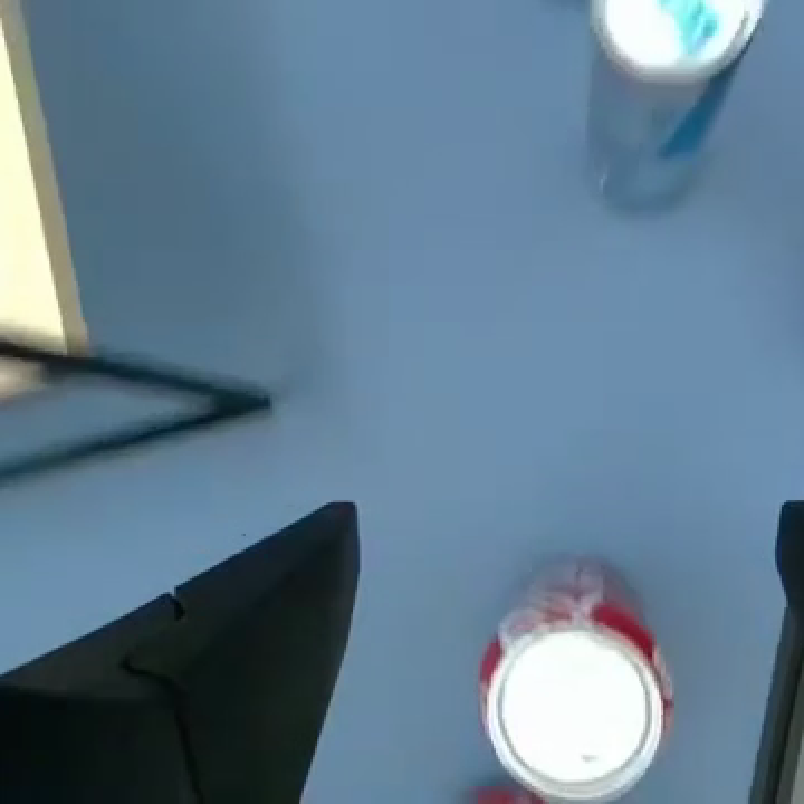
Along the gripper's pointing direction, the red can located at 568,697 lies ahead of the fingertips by 9.3 cm.
